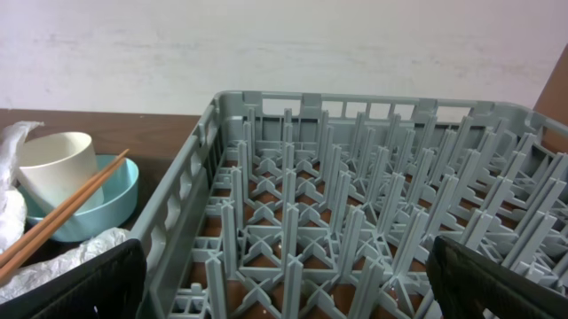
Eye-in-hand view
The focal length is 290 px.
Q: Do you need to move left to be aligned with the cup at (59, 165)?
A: yes
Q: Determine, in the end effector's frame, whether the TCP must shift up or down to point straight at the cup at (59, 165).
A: down
